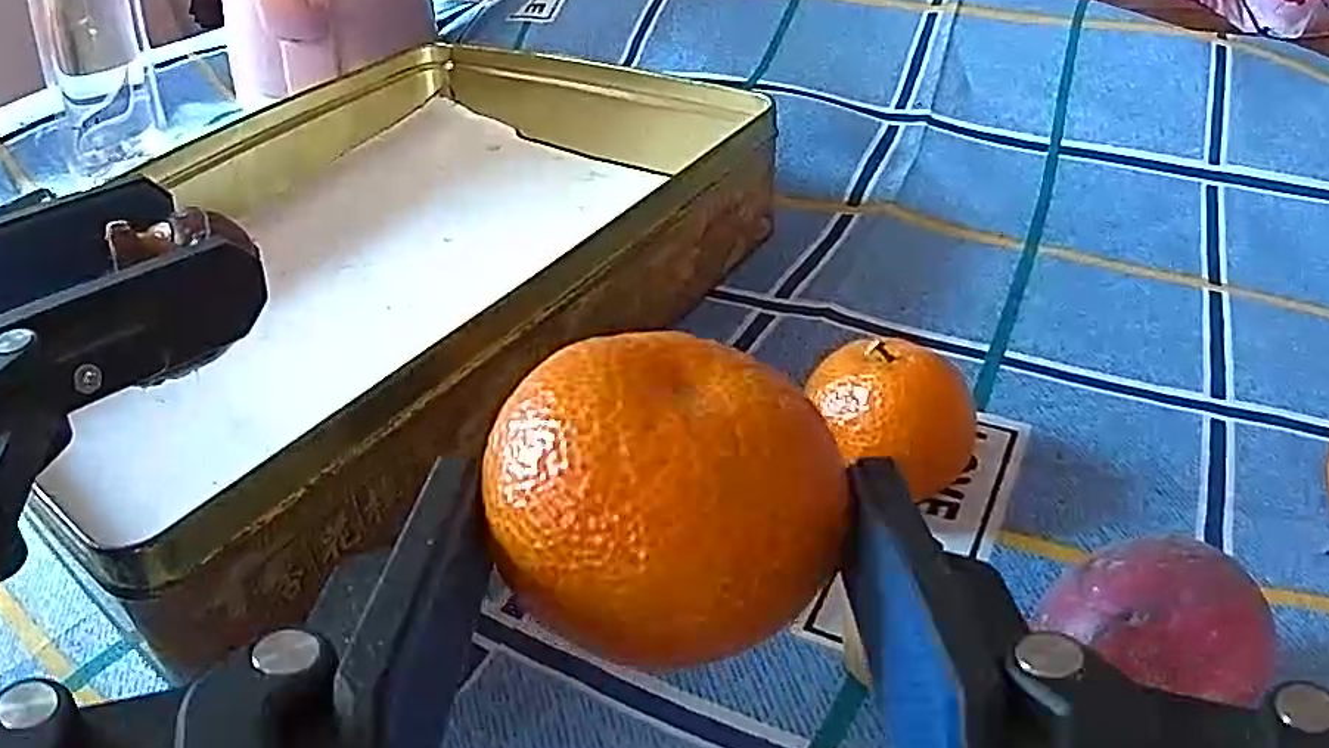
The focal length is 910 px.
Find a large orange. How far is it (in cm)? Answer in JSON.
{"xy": [664, 496], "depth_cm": 9.8}
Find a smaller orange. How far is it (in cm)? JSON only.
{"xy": [893, 416], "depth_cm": 20.9}
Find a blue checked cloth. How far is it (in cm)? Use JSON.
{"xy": [1312, 233], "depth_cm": 31.8}
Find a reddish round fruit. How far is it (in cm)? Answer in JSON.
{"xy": [1164, 617], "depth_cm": 13.2}
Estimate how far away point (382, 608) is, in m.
0.084
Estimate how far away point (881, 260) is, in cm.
33.3
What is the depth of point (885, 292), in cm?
31.6
